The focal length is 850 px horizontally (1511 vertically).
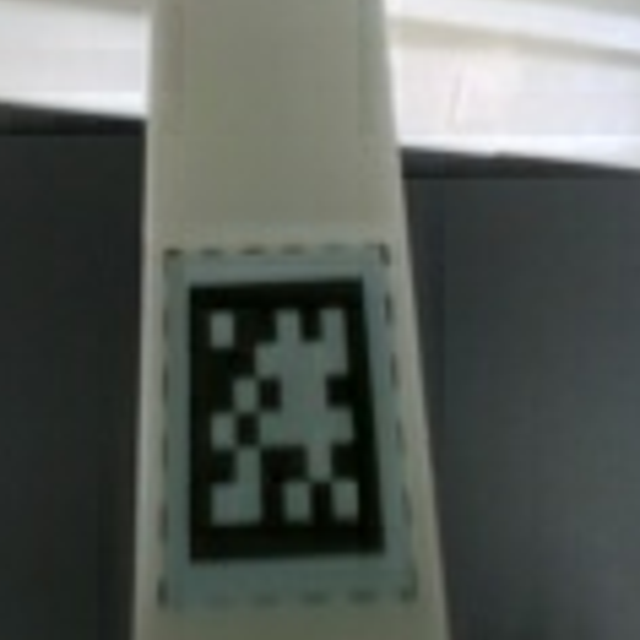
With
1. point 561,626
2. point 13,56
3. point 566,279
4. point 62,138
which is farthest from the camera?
point 561,626

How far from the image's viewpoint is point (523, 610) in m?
0.416

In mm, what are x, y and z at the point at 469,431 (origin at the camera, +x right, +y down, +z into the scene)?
(62, 27, 368)

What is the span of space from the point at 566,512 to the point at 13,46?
0.856ft

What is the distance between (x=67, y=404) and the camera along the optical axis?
0.352m

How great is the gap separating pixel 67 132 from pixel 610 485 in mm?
243

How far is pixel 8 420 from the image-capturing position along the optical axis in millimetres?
354

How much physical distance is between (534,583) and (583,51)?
183 millimetres

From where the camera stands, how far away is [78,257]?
323 millimetres

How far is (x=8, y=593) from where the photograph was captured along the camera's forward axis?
39.8 centimetres

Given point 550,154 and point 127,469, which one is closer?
point 550,154

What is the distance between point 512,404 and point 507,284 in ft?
0.124

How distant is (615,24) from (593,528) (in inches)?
6.64

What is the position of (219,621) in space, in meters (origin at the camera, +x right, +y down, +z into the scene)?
(-0.009, 0.016, 0.080)

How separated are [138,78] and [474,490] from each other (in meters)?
0.192

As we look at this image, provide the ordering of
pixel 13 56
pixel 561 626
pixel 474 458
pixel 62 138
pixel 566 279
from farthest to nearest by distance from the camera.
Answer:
1. pixel 561 626
2. pixel 474 458
3. pixel 566 279
4. pixel 62 138
5. pixel 13 56

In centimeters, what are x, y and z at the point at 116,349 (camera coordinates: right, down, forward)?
(-8.2, 0.7, 34.1)

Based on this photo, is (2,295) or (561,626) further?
(561,626)

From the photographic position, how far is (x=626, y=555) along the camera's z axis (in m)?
0.403

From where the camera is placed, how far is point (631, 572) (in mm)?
408

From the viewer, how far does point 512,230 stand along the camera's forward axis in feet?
1.074

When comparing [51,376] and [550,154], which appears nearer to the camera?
[550,154]

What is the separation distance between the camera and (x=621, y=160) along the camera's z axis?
0.282m
